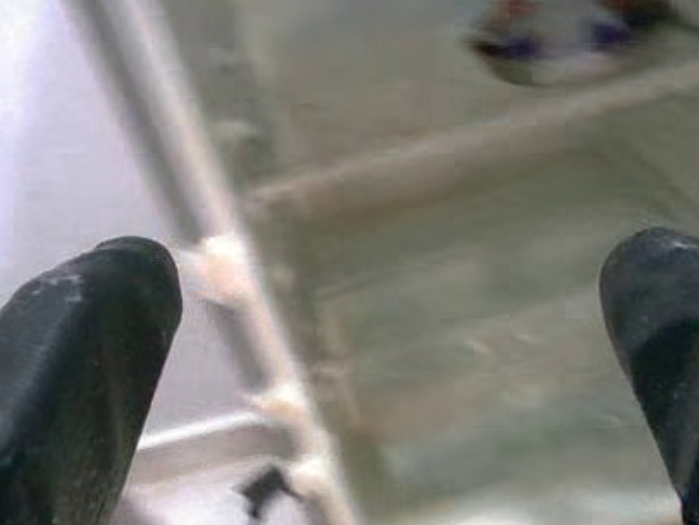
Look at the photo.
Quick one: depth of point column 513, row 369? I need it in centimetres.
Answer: 64.2 centimetres.
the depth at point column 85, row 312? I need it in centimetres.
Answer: 7.1 centimetres.
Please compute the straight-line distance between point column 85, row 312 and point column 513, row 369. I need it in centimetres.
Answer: 60.5 centimetres.
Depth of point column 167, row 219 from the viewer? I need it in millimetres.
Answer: 415 millimetres.
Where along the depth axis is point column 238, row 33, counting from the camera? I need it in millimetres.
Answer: 670 millimetres.
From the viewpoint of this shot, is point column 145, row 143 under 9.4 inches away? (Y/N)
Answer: N.
